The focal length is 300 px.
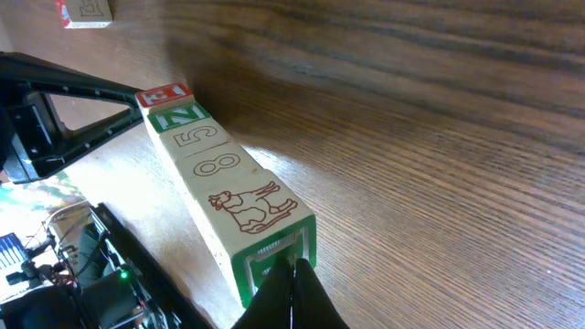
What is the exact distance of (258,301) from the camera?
65 millimetres

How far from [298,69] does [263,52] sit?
2.3 cm

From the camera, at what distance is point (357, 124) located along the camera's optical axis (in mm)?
120

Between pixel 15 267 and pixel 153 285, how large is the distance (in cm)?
196.4

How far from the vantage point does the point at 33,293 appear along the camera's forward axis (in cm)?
36.1

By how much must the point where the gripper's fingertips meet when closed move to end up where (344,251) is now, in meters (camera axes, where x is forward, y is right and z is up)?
(0.055, 0.028, -0.010)

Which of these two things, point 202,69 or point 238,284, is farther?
point 202,69

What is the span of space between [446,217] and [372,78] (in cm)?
5.7

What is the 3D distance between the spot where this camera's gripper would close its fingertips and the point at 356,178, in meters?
0.05

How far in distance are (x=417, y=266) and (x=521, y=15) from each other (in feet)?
0.31

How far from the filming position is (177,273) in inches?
14.35

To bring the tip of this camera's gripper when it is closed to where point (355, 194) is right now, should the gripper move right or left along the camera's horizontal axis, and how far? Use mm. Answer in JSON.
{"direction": "right", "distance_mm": 29}

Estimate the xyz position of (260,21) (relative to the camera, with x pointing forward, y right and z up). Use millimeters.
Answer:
(137, -13, 66)

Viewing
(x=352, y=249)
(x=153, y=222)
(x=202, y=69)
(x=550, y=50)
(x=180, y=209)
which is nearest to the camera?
(x=550, y=50)

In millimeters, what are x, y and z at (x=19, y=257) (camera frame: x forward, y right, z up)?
(1769, -1627, -563)

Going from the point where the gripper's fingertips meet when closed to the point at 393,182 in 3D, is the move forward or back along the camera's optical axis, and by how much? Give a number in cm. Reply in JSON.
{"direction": "forward", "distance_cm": 2.2}

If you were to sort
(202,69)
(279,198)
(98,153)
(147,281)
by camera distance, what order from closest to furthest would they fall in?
(279,198) < (202,69) < (147,281) < (98,153)

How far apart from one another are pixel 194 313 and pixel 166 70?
30.0cm

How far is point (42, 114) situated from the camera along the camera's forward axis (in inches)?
6.66

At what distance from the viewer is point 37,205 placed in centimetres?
205.9

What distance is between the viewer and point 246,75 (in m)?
0.16

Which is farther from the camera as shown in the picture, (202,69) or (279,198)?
(202,69)

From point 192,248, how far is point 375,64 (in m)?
0.26

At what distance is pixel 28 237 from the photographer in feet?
6.51

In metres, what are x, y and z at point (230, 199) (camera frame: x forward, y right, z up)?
(0.105, -0.021, -0.013)

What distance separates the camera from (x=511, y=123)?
8.5 cm

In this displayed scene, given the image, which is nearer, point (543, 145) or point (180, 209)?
point (543, 145)
